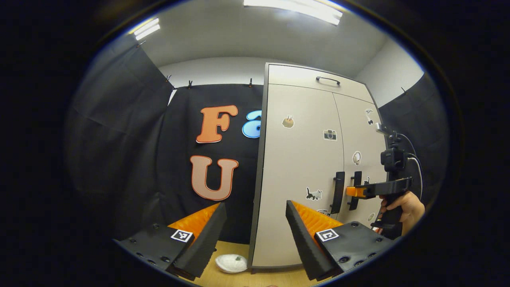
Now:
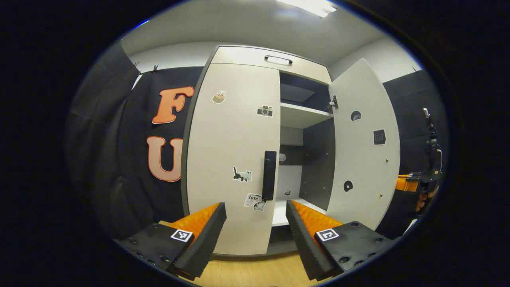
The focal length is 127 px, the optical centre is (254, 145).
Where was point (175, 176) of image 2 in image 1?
[222, 195]
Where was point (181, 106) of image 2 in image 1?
[227, 125]
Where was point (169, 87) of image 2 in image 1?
[210, 105]
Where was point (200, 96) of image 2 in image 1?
[269, 120]
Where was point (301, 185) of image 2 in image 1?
hidden
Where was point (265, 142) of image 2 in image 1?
[333, 164]
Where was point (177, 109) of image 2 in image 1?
[223, 128]
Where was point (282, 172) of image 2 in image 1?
hidden
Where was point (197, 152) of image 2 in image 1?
[273, 176]
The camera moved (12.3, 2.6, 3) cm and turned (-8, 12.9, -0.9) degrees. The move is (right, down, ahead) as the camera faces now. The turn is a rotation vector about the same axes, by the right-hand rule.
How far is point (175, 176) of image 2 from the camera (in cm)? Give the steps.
In image 1: (222, 195)
Lens distortion: too large to triangulate
Depth ≈ 63.7 cm
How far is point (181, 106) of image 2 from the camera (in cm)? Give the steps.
In image 1: (227, 125)
Lens distortion: too large to triangulate
Depth ≈ 67.9 cm
